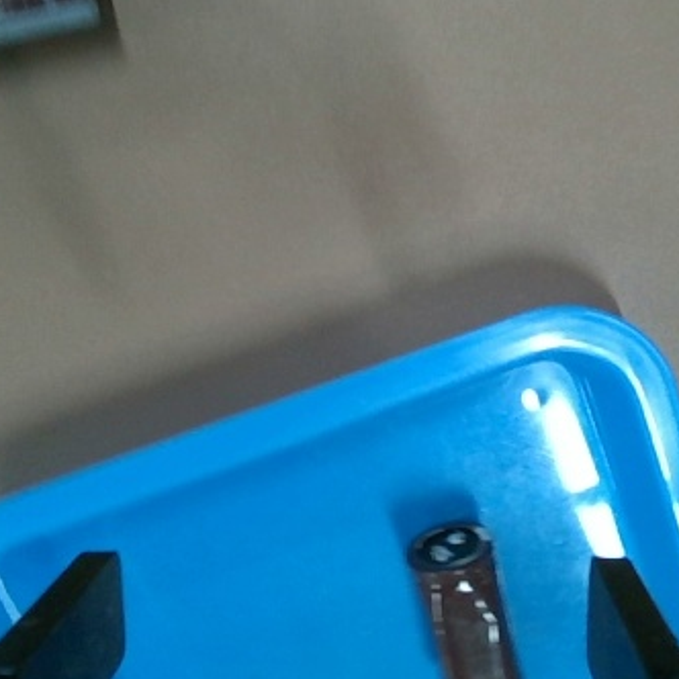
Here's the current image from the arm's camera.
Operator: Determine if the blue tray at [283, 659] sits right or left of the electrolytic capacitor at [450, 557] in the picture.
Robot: left
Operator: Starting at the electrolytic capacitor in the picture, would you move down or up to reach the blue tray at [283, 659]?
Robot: down
